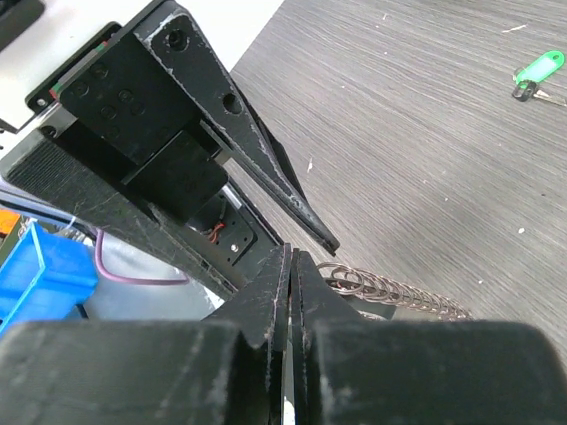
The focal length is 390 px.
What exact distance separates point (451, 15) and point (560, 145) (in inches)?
9.05

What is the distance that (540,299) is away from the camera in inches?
13.17

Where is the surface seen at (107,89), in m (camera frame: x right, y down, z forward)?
(-0.069, -0.048, 0.155)

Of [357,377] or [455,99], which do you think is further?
[455,99]

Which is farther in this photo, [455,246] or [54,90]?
[455,246]

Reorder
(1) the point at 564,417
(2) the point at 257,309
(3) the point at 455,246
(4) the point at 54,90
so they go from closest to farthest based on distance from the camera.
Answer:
1. (1) the point at 564,417
2. (2) the point at 257,309
3. (4) the point at 54,90
4. (3) the point at 455,246

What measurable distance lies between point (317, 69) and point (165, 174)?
1.549ft

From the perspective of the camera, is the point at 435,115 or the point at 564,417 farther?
the point at 435,115

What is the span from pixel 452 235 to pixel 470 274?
44mm

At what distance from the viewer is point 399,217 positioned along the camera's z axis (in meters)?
0.441

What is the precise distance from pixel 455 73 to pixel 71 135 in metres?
0.437

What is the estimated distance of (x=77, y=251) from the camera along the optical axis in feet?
2.651

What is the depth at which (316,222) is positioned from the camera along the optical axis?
17.8 cm

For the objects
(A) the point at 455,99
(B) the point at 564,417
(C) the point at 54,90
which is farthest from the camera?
(A) the point at 455,99

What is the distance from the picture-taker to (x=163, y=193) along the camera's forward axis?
7.80 inches

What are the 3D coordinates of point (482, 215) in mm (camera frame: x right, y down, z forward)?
(201, 3, 387)

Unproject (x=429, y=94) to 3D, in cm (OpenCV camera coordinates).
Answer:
(17.8, -14.4, 46.9)

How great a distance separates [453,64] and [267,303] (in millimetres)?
471

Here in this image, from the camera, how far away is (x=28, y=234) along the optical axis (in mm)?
780

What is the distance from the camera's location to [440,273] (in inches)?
15.50

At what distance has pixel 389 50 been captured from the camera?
0.529 m

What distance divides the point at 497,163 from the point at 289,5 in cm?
49.3

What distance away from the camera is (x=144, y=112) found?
0.168m
